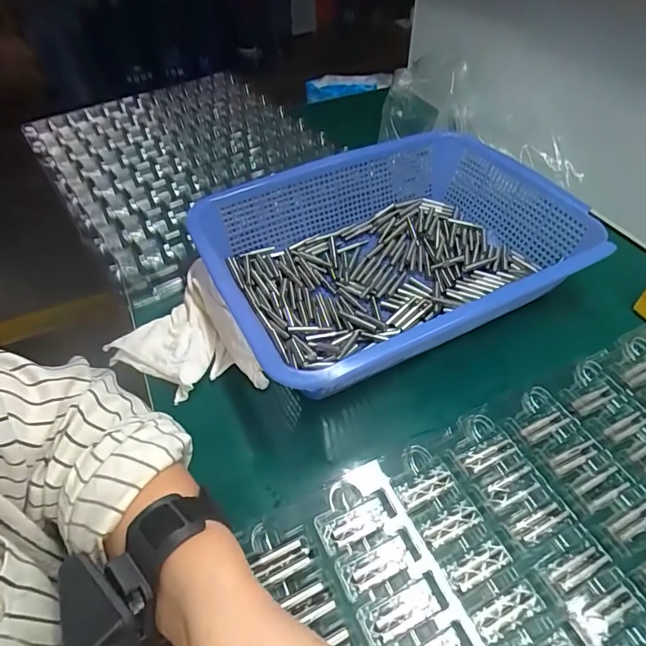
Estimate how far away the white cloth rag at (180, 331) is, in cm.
40.8
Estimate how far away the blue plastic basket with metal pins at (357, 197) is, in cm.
46.1
